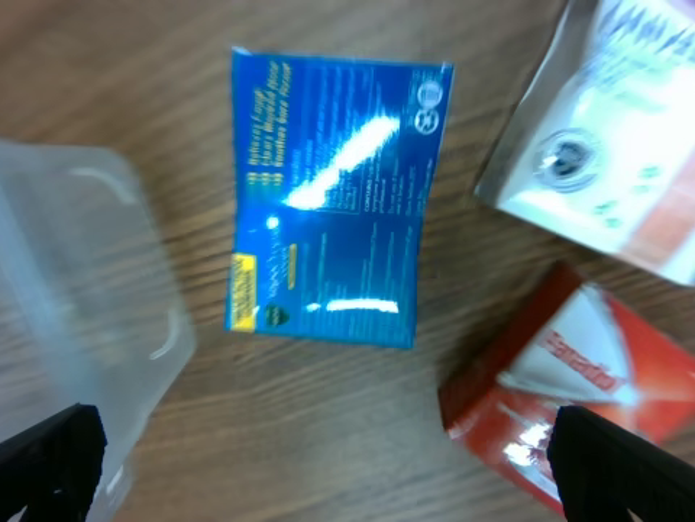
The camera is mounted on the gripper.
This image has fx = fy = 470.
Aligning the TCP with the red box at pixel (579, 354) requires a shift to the right.
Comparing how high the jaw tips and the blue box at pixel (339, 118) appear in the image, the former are lower.
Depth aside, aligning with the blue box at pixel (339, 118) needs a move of 0.3 in right and 1.8 in up.
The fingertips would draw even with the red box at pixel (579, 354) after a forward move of 3.2 in.
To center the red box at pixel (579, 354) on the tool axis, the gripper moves 4.1 in right and 1.6 in down.
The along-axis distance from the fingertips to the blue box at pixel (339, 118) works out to 4.2 in.
